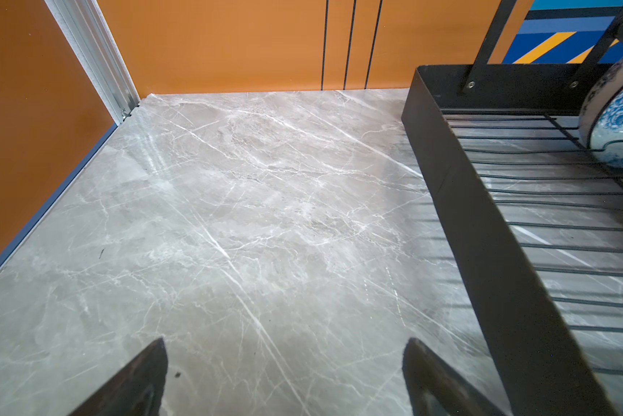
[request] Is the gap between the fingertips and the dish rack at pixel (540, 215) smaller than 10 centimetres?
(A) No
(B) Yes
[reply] A
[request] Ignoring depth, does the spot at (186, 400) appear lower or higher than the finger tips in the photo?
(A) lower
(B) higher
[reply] A
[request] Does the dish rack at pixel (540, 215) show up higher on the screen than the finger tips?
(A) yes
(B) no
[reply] A
